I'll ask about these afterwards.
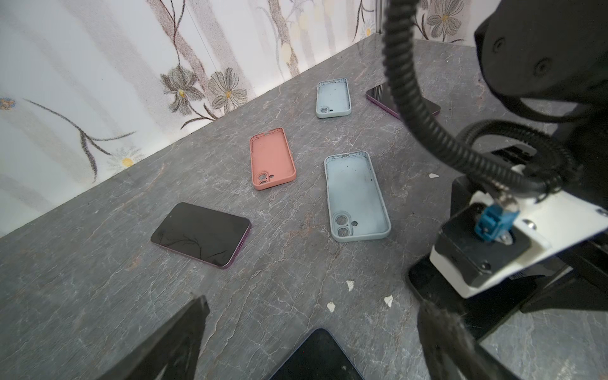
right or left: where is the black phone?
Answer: left
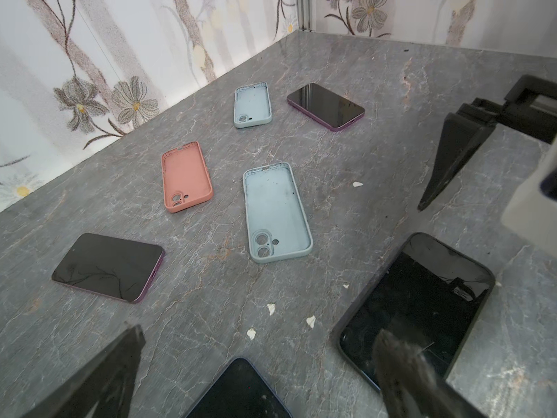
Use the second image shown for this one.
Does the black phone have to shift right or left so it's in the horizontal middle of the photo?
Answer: left
